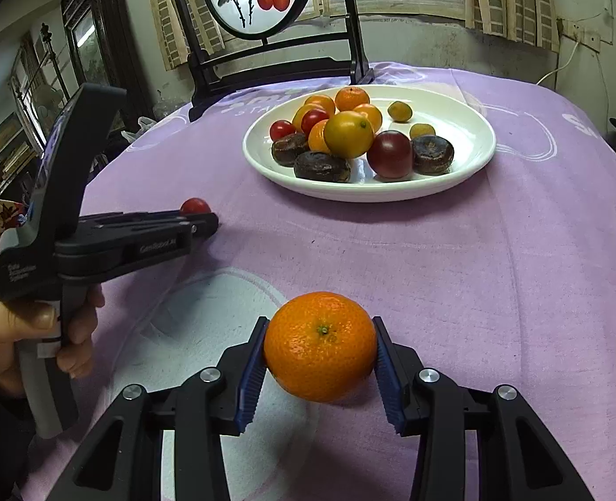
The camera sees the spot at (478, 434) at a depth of six centimetres.
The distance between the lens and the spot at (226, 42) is ninety-four centimetres.
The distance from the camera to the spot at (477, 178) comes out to twenty centimetres.
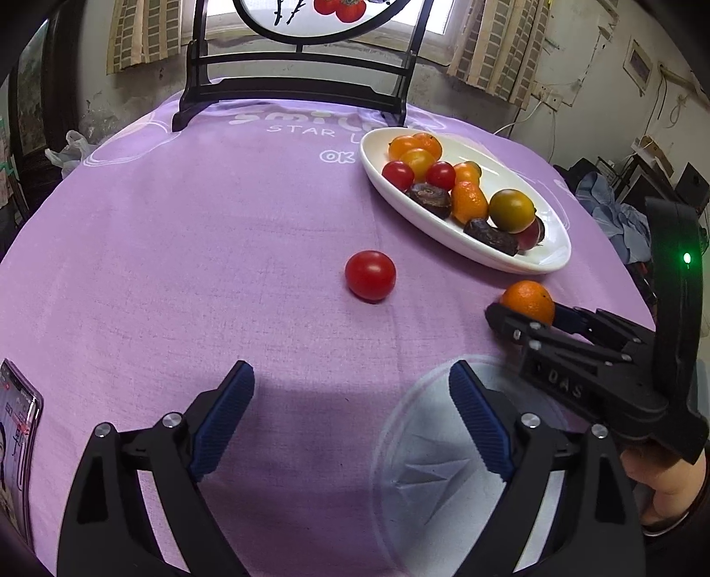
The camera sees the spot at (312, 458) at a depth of eleven centimetres.
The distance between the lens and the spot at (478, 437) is eight centimetres.
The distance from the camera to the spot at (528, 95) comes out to sixty-four centimetres.
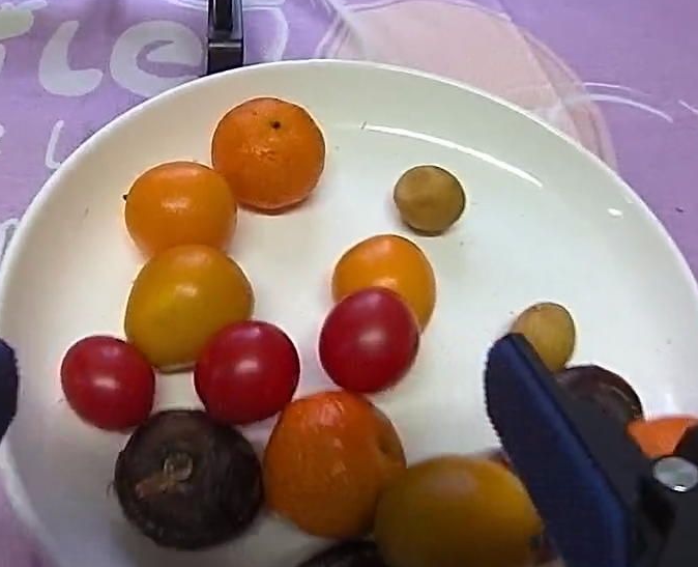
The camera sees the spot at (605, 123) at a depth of thirty-two centimetres.
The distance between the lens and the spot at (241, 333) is eighteen centimetres.
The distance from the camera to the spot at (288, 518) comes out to seventeen centimetres.
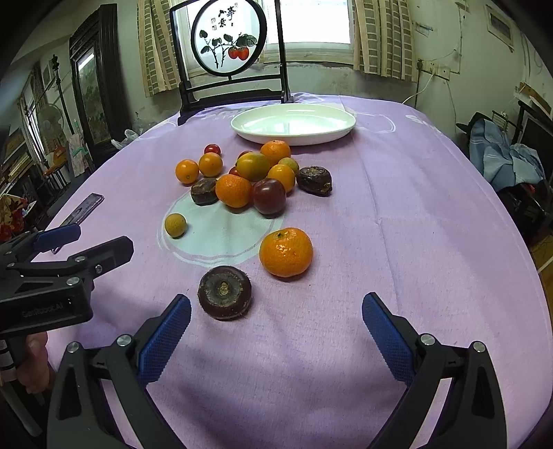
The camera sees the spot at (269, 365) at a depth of thirteen centimetres.
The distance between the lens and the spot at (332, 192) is twenty-five centimetres.
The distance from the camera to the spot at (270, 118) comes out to forty-six centimetres.
